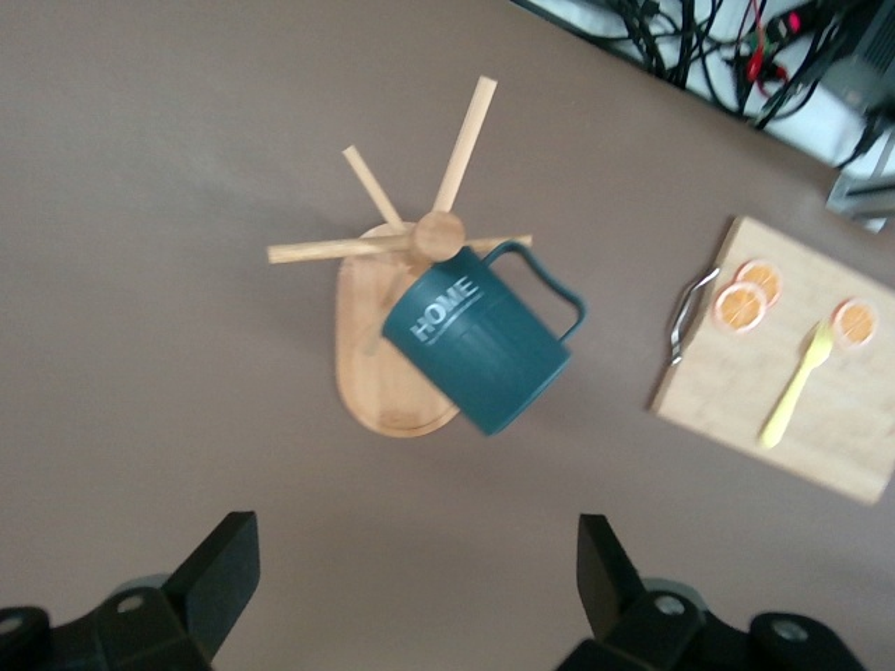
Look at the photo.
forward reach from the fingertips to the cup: 5.8 in
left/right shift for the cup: right by 0.6 in
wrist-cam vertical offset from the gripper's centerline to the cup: up by 2.2 in
